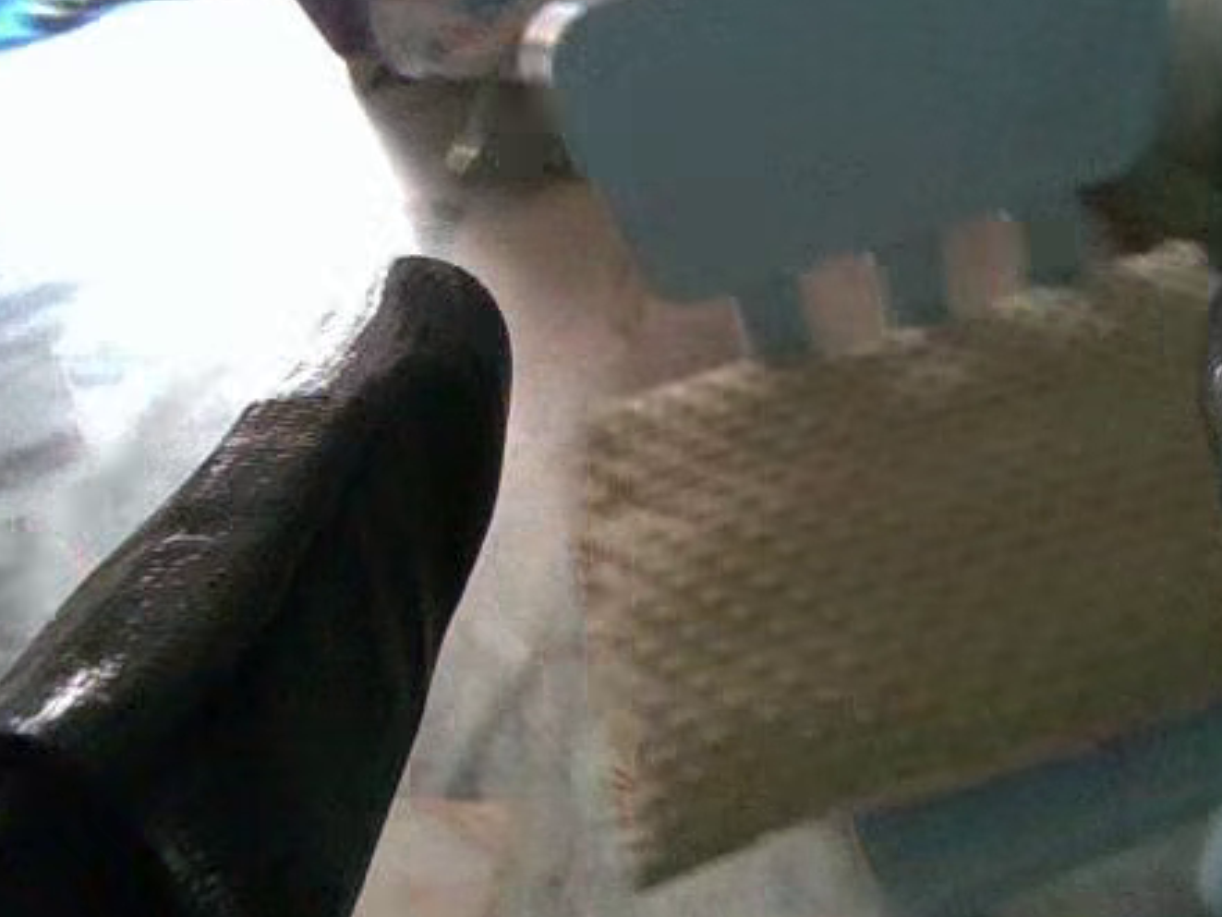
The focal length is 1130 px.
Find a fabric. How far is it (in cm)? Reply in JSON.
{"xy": [915, 566], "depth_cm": 54.0}
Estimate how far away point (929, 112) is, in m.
0.626
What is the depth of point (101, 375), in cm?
133.5
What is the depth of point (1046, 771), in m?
0.562
